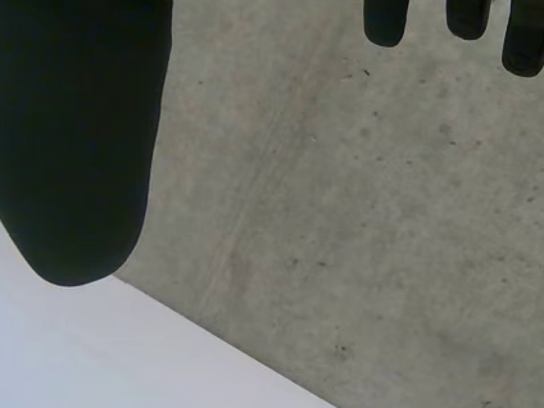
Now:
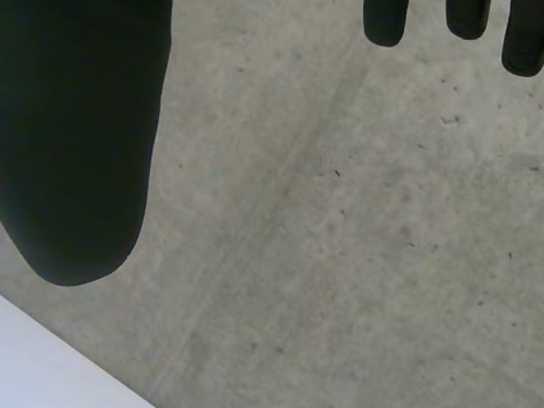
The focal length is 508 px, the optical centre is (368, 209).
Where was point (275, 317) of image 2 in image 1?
[314, 231]
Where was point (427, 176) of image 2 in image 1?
[465, 67]
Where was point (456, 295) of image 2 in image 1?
[503, 193]
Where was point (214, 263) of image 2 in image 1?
[246, 181]
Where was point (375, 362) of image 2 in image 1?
[421, 268]
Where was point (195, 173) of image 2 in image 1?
[217, 88]
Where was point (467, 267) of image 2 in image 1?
[514, 162]
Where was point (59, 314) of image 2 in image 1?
hidden
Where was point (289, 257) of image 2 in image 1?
[323, 167]
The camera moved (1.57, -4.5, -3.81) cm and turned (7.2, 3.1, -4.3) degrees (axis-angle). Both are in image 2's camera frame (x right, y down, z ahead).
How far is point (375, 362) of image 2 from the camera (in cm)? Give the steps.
Match in image 1: (421, 268)
Lens distortion: small
Without the rotation = (421, 268) rotated by (-7.2, -3.1, 4.3) degrees = (387, 336)
Shift in y = 336 - 362 = -26 px
Pixels from centre = 336 - 209 = 127 px
Depth = (focal length · move down - pixels from centre · move ahead) / shift = (508 · (-4.5) - 127 · (-3.81)) / (-26) = (-2286 - (-483.87)) / (-26) = -1802.13 / (-26) = 69.3 cm
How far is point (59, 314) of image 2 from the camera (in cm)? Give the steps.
Match in image 1: hidden, so can't triangulate
Estimated depth ≈ 76.3 cm
